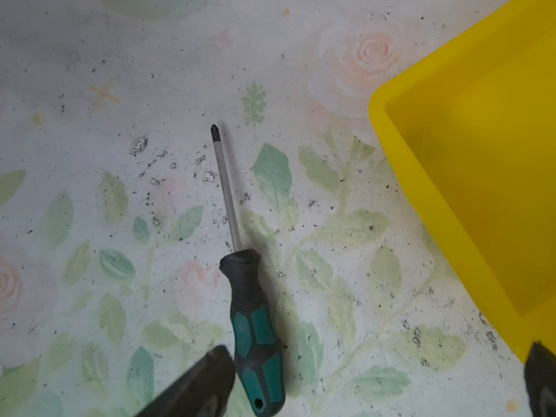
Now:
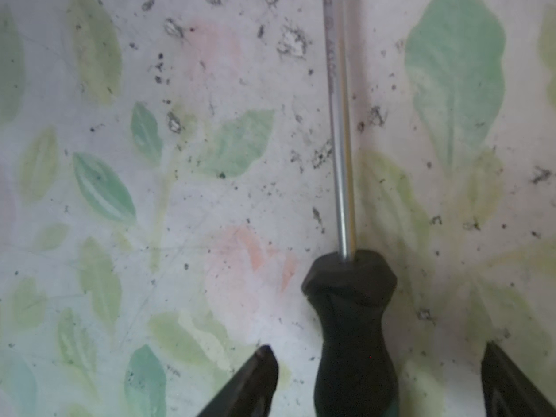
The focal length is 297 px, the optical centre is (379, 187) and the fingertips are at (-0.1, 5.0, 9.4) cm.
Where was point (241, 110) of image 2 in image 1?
[188, 208]
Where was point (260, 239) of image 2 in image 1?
[202, 264]
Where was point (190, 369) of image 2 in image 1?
[168, 350]
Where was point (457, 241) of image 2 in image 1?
[287, 237]
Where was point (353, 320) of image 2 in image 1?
[241, 270]
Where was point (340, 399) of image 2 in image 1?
[238, 304]
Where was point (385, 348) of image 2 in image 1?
[259, 283]
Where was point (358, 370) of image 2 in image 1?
[246, 291]
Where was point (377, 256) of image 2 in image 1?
[253, 251]
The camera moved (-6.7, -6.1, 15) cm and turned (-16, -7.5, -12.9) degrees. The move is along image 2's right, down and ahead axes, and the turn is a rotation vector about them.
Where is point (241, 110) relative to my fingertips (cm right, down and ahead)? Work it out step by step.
Same point in image 1: (188, 208)
Lens distortion: small, but non-square pixels can throw off triangulation
Depth by eye ≈ 11.0 cm
Right of the camera ≈ -5.1 cm
Down from the camera ≈ -2.7 cm
From the fingertips = (right, down, depth) − fingertips = (-5.1, -2.7, 11.0) − (-0.1, 5.0, 9.4) = (-5.0, -7.7, 1.6) cm
Is that point where the fingertips would close? no
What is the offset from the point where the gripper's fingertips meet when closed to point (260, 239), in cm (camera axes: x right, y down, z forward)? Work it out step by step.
Same point in image 1: (202, 264)
Lens distortion: small
Corrected for the turn = (202, 264) rotated by (16, 7.5, 12.9) degrees = (250, 144)
Disparity in y = 144 − 239 = -95 px
Pixels from centre = 144 − 187 = -43 px
Depth = (focal length × move down − pixels from centre × move ahead) ÷ disparity = (297 × (-6.1) − (-43) × 15) ÷ (-95) = (-1811.7 − (-645)) ÷ (-95) = -1166.7 ÷ (-95) = 12.3 cm
Right of the camera ≈ -4.8 cm
Down from the camera ≈ 2.0 cm
From the fingertips = (right, down, depth) − fingertips = (-4.8, 2.0, 12.3) − (-0.1, 5.0, 9.4) = (-4.7, -3.0, 2.9) cm
Is that point where the fingertips would close? no
